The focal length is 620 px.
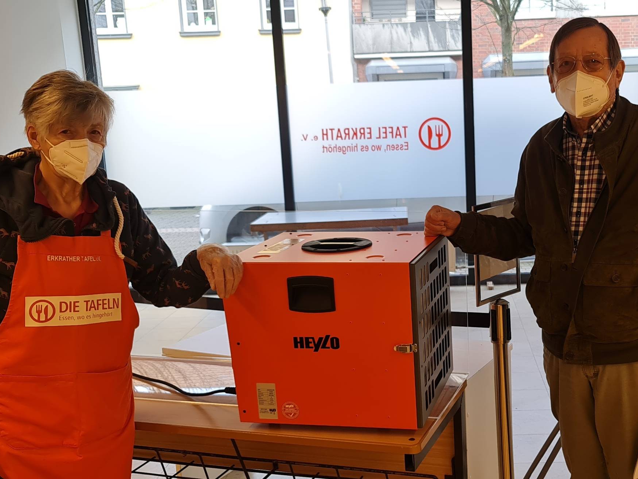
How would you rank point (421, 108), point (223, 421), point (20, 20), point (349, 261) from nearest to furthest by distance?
point (349, 261), point (223, 421), point (20, 20), point (421, 108)

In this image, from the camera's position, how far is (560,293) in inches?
50.8

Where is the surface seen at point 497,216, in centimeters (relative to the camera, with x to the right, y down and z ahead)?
(42, -5, 146)

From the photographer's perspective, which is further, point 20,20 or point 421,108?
point 421,108

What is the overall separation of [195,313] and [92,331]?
352 cm

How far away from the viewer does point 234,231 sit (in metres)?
4.58

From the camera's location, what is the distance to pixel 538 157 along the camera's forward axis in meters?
1.35

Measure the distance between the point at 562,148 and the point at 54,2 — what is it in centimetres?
440

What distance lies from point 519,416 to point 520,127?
271cm

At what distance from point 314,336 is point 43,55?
4.19 m

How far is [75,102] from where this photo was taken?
1105 millimetres

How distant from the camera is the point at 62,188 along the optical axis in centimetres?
117

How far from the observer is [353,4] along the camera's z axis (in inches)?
190

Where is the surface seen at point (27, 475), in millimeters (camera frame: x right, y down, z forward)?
(-530, 430, 1103)

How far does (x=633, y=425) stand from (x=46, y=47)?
4.52 meters

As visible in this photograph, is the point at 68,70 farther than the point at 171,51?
No

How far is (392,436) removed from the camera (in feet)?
3.58

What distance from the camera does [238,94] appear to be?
4978 mm

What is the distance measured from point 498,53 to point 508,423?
394 centimetres

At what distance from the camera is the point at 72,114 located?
1111 mm

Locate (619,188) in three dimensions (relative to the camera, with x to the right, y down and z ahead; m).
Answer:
(0.58, -0.10, 1.22)

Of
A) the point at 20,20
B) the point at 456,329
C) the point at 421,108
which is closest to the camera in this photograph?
the point at 456,329

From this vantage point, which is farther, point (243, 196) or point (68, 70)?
point (243, 196)
